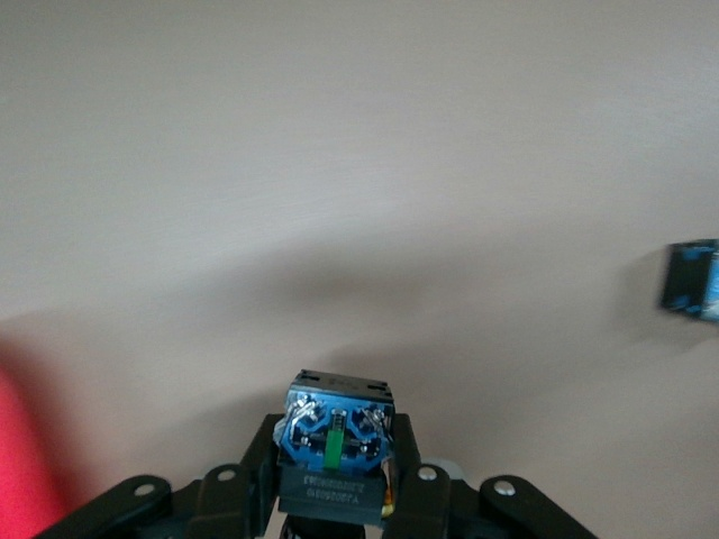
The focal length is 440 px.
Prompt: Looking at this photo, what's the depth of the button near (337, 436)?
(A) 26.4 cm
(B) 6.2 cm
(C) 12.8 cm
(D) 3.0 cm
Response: C

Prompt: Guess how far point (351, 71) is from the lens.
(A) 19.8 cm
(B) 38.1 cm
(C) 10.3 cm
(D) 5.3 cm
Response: A

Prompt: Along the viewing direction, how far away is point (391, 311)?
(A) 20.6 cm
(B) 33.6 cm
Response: A

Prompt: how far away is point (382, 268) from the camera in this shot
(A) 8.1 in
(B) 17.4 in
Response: A

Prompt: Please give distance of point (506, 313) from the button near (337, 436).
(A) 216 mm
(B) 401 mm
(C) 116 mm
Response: C

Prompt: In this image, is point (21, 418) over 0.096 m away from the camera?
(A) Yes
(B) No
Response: A

